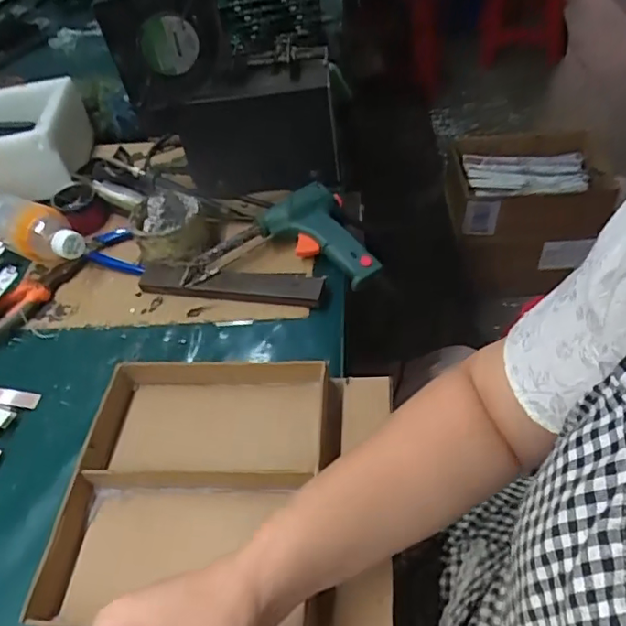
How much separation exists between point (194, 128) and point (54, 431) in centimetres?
38.8

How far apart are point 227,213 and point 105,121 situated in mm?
300

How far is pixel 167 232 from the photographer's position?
608 mm

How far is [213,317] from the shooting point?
0.593 metres

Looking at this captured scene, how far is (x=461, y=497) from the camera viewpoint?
376 millimetres

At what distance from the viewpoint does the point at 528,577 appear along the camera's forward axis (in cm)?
26.3

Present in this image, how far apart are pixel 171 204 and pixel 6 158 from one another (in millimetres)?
247

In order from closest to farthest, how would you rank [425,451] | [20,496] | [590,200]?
[425,451] → [20,496] → [590,200]

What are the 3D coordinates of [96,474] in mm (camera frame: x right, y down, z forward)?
(-178, 133, 458)

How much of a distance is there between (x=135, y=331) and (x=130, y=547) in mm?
222

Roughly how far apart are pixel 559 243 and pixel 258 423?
1.014m

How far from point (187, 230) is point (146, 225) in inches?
2.51

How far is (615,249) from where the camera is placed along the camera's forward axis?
0.265 m

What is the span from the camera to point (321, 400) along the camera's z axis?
20.05 inches

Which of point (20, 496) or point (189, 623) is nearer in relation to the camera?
point (189, 623)

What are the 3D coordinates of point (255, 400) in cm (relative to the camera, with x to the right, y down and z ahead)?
(-5.4, 8.2, 52.6)

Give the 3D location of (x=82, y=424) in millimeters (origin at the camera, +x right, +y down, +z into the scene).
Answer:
(-223, 108, 541)

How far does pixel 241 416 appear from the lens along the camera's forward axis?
0.532m

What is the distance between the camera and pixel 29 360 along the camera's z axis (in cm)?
58.9

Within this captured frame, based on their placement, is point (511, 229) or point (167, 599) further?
point (511, 229)

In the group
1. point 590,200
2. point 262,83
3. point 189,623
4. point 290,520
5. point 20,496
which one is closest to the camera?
point 189,623

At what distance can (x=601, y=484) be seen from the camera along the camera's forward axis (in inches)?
9.15

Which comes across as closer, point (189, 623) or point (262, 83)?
point (189, 623)
